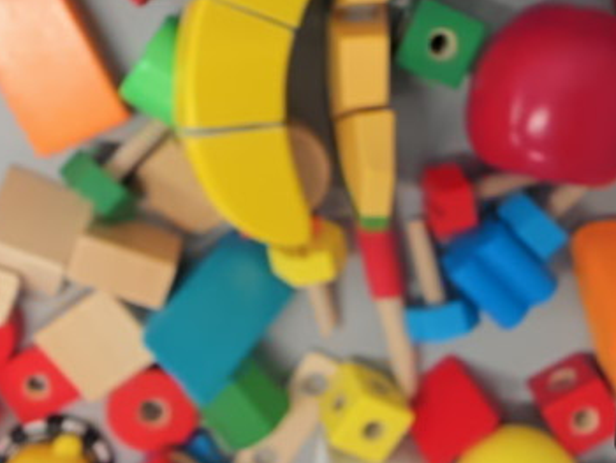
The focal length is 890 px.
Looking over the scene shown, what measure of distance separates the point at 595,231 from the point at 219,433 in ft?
0.65

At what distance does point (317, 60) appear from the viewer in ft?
1.34

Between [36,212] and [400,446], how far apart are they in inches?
8.15

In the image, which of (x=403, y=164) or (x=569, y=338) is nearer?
(x=403, y=164)

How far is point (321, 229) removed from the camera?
0.41 metres

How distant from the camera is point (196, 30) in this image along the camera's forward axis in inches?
13.15

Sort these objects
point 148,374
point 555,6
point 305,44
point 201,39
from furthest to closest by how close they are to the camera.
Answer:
point 148,374
point 305,44
point 555,6
point 201,39

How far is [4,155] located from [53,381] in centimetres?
11.2

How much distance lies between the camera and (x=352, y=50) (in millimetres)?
362

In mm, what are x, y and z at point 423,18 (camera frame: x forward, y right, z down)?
(373, 46, -88)

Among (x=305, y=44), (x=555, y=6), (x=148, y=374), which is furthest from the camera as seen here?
(x=148, y=374)

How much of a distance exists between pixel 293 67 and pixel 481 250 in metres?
0.12

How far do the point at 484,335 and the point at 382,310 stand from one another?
0.06m

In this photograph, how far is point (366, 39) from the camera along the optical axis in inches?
14.24

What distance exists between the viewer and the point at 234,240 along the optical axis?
0.43 m

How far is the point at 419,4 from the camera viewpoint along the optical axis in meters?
0.37

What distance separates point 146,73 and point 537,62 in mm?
156

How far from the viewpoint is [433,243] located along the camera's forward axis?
438mm

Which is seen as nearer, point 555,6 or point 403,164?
point 555,6

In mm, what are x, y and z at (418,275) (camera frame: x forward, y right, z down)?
(443, 51, 20)

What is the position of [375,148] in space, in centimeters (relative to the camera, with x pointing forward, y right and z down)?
(36.7, 2.6, -3.4)

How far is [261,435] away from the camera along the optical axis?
424 mm
